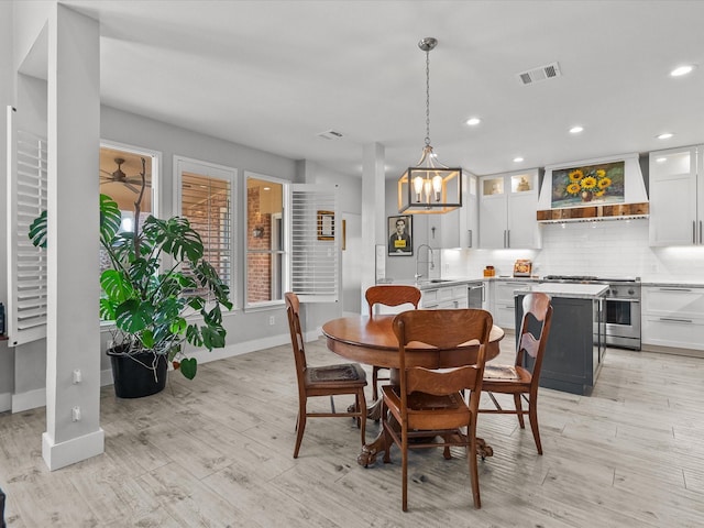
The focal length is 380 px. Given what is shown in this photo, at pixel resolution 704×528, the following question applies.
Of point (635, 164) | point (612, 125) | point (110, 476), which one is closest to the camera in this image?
point (110, 476)

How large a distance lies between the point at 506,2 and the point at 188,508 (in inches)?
128

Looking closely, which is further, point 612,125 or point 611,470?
point 612,125

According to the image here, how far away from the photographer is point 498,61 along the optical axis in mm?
2852

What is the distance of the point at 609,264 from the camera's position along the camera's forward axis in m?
5.76

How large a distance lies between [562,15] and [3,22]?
413cm

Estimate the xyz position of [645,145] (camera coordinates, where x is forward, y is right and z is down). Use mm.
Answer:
(4898, 3781, -1525)

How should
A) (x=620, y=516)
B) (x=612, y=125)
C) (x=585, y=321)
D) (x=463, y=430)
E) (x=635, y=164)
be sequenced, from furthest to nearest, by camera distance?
(x=635, y=164), (x=612, y=125), (x=585, y=321), (x=463, y=430), (x=620, y=516)

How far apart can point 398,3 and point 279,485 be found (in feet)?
9.25

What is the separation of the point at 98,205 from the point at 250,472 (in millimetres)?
1860

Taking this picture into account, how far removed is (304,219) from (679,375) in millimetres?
4670

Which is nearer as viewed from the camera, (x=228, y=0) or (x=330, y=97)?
(x=228, y=0)

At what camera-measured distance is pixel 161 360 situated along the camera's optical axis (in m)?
3.49

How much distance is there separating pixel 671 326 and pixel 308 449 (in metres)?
4.94

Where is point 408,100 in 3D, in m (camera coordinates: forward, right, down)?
(3.55, 0.53, -1.53)

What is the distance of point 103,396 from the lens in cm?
338

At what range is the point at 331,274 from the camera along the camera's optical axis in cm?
533

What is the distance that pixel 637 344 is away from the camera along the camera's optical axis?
4984 millimetres

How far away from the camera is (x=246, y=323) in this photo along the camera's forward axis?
16.2 feet

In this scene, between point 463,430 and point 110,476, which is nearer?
point 110,476

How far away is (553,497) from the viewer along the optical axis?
1.95 metres

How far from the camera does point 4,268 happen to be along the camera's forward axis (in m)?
3.07

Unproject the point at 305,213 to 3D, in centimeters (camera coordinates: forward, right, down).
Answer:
(533, -66, -70)
